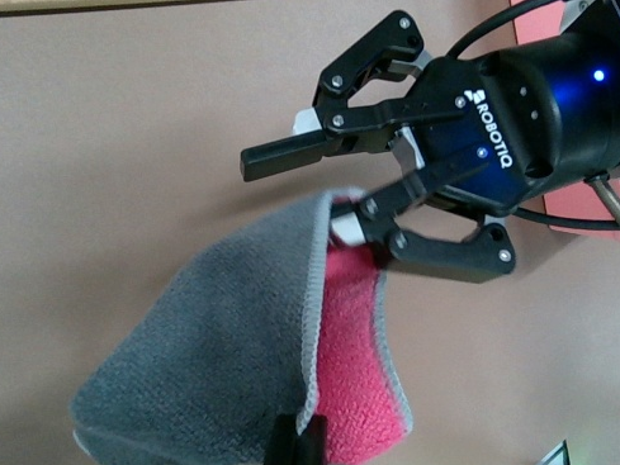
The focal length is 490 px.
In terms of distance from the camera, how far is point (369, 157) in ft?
1.48

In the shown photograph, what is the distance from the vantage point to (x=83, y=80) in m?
0.32

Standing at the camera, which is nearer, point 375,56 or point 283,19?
point 375,56

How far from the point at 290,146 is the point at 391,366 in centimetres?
10.5

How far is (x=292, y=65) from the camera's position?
0.40 metres

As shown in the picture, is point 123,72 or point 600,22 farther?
point 123,72

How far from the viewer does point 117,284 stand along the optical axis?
0.34 meters

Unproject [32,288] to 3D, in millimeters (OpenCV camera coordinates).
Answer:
(-174, 35, 312)

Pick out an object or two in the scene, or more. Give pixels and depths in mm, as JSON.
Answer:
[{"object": "cloth", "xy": [251, 355], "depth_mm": 174}]

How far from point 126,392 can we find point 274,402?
0.201ft

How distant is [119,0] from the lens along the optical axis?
0.32 metres

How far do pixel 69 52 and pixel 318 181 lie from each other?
20.1 cm

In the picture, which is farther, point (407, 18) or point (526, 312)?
point (526, 312)

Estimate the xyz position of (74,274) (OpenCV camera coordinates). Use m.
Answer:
(-0.153, 0.028, 0.324)

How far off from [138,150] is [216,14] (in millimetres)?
115

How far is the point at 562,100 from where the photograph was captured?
21.4cm

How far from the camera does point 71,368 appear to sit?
32.7cm

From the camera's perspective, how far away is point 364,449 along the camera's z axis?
0.17 m
